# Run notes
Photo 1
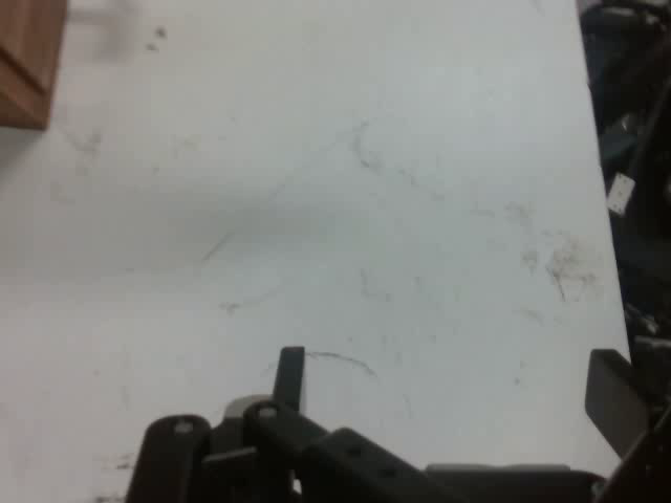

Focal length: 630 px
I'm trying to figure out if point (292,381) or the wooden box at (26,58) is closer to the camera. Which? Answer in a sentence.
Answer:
Comparing point (292,381) and the wooden box at (26,58), the smaller distance from the camera belongs to point (292,381).
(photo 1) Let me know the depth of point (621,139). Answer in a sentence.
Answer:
Judging by eye, point (621,139) is 72.7 cm from the camera.
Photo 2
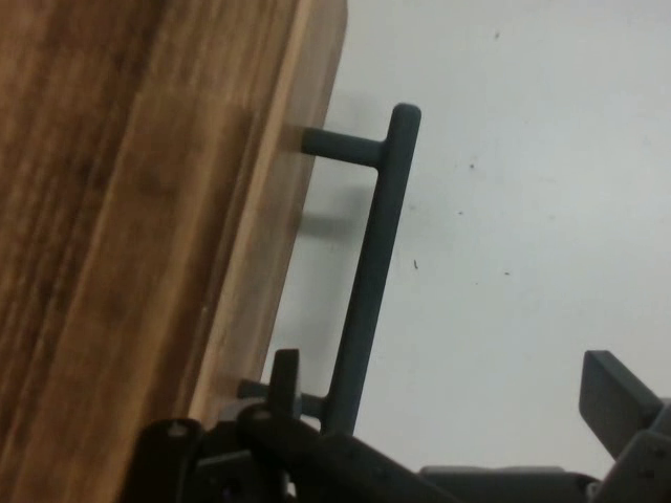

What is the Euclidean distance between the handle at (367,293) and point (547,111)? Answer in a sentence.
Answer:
From the handle at (367,293) to point (547,111) it is 17.1 cm.
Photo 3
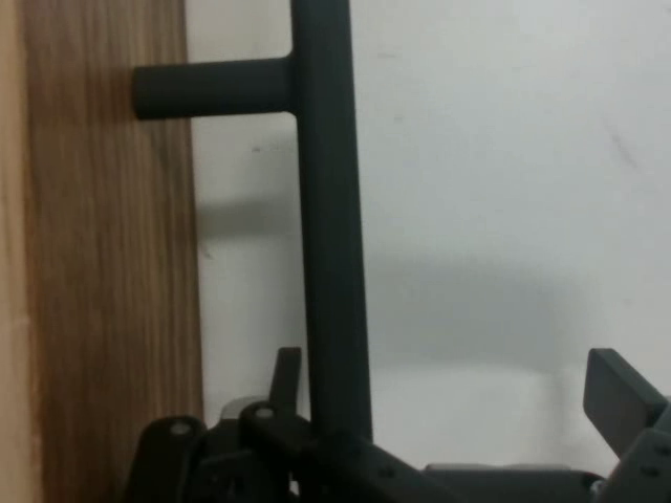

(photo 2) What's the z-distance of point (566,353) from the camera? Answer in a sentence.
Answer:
Relative to the camera, point (566,353) sits at a depth of 35.2 cm.
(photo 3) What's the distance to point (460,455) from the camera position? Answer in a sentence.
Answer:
Measured from the camera, point (460,455) is 22.0 cm away.
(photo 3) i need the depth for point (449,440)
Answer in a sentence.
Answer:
From the lens, point (449,440) is about 22.1 cm away.
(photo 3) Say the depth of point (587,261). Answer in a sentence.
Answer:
Seen from the camera, point (587,261) lies at a depth of 22.3 cm.
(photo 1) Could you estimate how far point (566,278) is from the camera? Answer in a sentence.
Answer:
Seen from the camera, point (566,278) lies at a depth of 38.6 cm.
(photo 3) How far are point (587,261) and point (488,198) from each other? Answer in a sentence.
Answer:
Point (488,198) lies at a distance from point (587,261) of about 4.0 cm.
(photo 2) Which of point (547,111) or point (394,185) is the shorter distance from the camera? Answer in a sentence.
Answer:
Comparing how far point (547,111) and point (394,185) are from the camera, the nearer is point (394,185).
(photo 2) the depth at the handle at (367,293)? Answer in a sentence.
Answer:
The handle at (367,293) sits 31.5 cm from the camera.
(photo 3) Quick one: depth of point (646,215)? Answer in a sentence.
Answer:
The distance between the lens and point (646,215) is 22.2 cm.
